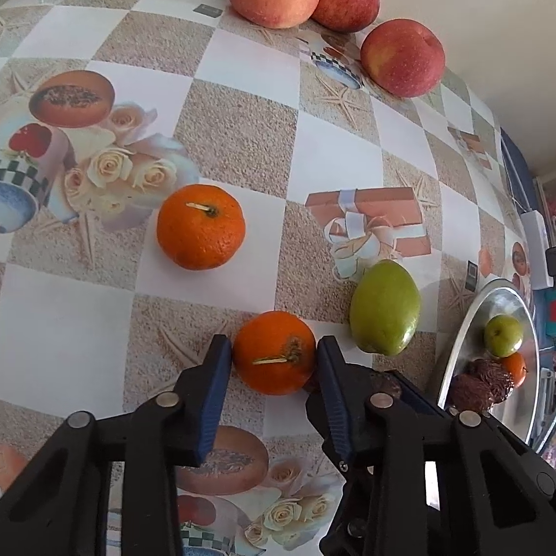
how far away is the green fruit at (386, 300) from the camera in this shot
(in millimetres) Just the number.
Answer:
134
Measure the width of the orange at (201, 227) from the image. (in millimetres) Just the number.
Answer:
35
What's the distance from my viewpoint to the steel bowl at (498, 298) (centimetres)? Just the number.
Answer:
20.4
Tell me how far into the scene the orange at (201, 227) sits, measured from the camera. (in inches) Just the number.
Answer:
4.2
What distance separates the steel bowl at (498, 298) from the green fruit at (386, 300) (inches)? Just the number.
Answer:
6.2
